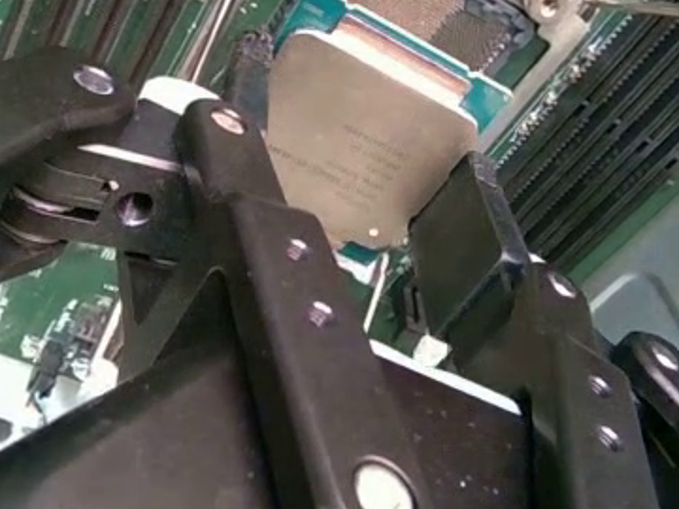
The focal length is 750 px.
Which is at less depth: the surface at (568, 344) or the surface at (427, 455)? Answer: The surface at (427, 455) is in front.
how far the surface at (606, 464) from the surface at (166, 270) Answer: approx 6.3 cm
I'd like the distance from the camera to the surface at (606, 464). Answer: Depth: 8.6 cm.
